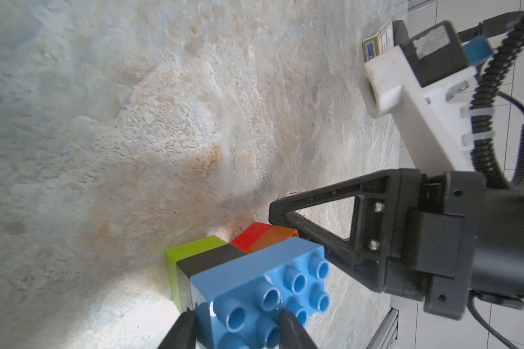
Sorting items by how far they are from the camera, farthest first, does the lime green brick located at <198, 247> come after the long light-blue plastic brick located at <242, 292>? Answer in JSON.
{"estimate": "no"}

With view-space z negative in front of the camera, would the lime green brick located at <198, 247> or the long light-blue plastic brick located at <242, 292> have a z of smaller magnitude? Answer the long light-blue plastic brick located at <242, 292> or the lime green brick located at <198, 247>. Answer in JSON.
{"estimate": "the long light-blue plastic brick"}

